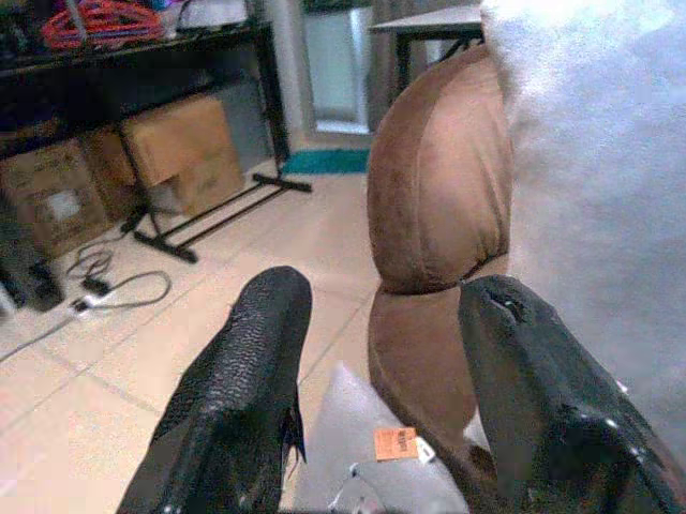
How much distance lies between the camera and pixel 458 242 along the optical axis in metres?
0.70

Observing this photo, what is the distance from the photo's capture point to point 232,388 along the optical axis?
0.06 metres

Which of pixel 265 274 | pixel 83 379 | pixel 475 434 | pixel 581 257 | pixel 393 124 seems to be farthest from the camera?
pixel 83 379

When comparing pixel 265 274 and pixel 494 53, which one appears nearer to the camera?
pixel 265 274

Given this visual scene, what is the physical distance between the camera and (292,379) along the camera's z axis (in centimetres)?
8.2

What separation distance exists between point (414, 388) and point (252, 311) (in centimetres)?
54.4

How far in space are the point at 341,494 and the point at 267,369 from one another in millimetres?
537

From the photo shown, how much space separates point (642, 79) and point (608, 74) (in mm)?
19

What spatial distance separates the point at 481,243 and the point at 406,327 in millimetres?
215

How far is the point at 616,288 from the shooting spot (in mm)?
290

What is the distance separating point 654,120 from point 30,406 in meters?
1.38

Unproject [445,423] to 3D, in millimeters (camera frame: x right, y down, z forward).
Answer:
(118, 204, 536)

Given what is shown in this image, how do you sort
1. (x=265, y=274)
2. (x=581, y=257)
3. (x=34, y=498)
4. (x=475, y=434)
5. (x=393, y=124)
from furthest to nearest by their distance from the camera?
(x=34, y=498)
(x=393, y=124)
(x=475, y=434)
(x=581, y=257)
(x=265, y=274)

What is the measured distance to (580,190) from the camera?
11.40 inches

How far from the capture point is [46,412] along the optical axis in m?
1.08

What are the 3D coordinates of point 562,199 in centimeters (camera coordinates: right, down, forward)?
(14.7, -4.0, 30.1)

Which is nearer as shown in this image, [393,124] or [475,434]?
[475,434]

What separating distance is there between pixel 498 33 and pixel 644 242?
182 mm

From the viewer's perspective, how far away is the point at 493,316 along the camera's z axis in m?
0.08

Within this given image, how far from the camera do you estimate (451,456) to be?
1.730ft

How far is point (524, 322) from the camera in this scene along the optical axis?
0.244 feet

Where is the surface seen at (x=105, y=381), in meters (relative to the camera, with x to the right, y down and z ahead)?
(-0.647, 0.329, 1.150)

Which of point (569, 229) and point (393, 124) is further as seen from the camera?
point (393, 124)
